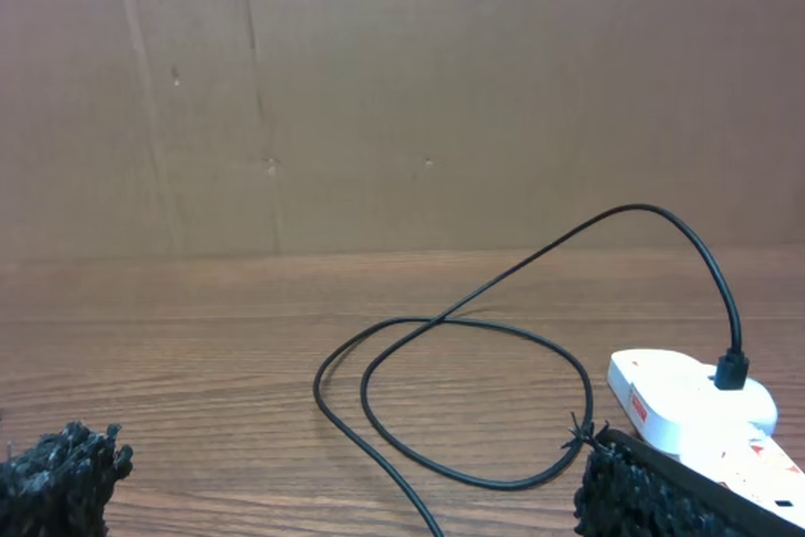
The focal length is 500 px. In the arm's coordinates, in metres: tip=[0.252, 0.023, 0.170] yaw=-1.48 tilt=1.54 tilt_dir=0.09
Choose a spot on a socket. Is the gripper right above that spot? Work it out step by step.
Socket: at (700, 412)
Spot straight below the gripper: below the image
Gap right in the image ~ 0.190 m
Gap up in the image ~ 0.149 m
Image right, in the arm's axes = (cos(yaw), sin(yaw)) = (cos(-1.48), sin(-1.48)) = (0.091, -0.996)
Image up, in the arm's axes = (-sin(yaw), cos(yaw)) = (0.996, 0.091)
Move = gap right * image right + gap up * image up = 0.190 * (0.091, -0.996) + 0.149 * (0.996, 0.091) = (0.166, -0.176) m
Target = tip + move = (0.252, 0.023) + (0.166, -0.176) = (0.418, -0.153) m
Length of the move = sqrt(0.166**2 + (-0.176)**2) = 0.242 m
Lined up (within 0.02 m)? 0.242 >= 0.02, so no
